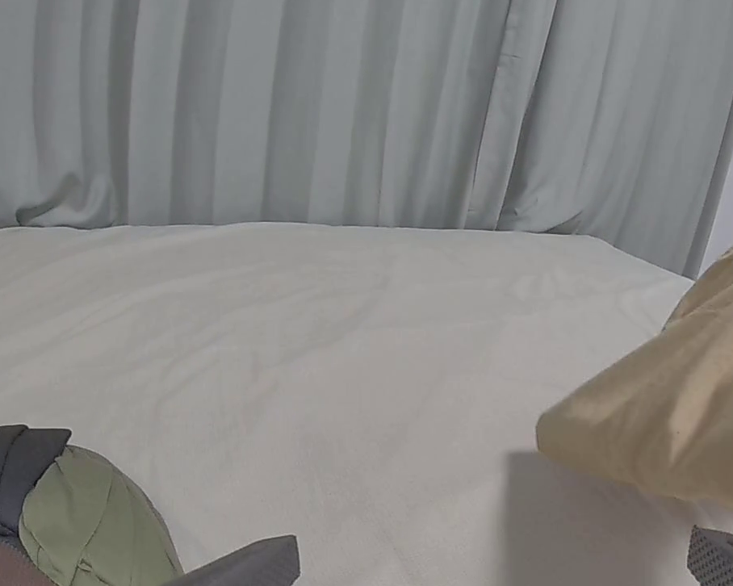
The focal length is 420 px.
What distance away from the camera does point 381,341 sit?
1.732 ft

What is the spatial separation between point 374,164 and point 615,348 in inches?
33.79

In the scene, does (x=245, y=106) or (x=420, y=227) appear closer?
(x=245, y=106)

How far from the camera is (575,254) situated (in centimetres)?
114.3

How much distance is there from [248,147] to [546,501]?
1.064 meters

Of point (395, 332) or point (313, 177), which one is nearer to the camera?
point (395, 332)

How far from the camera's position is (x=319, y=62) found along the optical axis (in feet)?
3.412

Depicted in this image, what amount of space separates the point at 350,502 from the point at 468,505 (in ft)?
0.287

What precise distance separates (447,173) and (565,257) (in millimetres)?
462

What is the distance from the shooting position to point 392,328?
1.853 feet

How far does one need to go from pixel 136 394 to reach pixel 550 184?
4.524 ft

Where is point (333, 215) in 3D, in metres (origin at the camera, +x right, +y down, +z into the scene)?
(-0.096, -0.219, 1.219)

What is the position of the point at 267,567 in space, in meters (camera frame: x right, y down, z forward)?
(-0.025, 0.059, 0.082)

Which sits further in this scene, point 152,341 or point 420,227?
point 420,227

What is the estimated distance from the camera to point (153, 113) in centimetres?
98.1

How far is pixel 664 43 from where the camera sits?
121.8 cm

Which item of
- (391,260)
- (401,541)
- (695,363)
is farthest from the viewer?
(391,260)

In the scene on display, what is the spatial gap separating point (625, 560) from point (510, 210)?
1308 mm

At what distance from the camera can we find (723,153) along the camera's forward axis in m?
1.476

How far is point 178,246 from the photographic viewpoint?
0.872 m

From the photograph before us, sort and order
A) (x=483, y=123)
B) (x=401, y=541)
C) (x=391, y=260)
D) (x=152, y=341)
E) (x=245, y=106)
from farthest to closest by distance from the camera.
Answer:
(x=483, y=123)
(x=245, y=106)
(x=391, y=260)
(x=152, y=341)
(x=401, y=541)

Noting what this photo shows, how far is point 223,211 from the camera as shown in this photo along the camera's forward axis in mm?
1117

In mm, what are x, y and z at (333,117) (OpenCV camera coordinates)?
(-101, -467, 1111)
